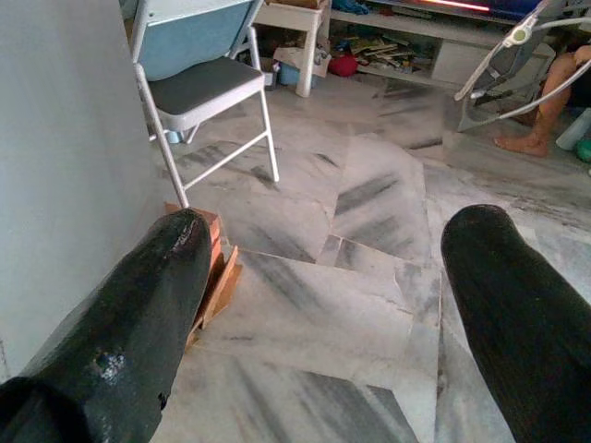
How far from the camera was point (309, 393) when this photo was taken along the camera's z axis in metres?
0.813

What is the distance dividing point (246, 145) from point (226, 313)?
0.510m

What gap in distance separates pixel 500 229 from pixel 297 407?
2.674 ft

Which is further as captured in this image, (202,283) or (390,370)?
(390,370)

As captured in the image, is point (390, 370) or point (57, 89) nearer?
point (57, 89)

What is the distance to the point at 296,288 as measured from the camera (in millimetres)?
1005

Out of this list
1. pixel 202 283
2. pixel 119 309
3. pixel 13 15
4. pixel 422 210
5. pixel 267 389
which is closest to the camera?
pixel 119 309

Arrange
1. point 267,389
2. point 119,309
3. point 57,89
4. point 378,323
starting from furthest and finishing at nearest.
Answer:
point 378,323
point 267,389
point 57,89
point 119,309

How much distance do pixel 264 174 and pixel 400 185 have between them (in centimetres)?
50.9

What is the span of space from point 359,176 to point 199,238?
1351 millimetres

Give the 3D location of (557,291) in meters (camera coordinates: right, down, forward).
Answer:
(0.048, 0.014, 0.068)

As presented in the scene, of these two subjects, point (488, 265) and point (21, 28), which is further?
point (21, 28)

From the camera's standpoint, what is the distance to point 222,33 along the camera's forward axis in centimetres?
98.7

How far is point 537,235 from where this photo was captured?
1.276m

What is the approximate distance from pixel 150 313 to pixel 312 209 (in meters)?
1.184

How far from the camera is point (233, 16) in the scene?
953 millimetres

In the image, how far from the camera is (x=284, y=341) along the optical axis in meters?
0.894

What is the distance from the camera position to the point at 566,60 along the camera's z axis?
1.495m

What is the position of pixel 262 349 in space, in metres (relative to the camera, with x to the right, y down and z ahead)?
(-0.081, 0.313, 0.874)

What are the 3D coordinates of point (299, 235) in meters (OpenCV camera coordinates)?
(0.007, 0.059, 1.148)

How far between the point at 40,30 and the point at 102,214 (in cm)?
26.5

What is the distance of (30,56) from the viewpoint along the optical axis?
0.405 m

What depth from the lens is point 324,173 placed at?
1400 mm
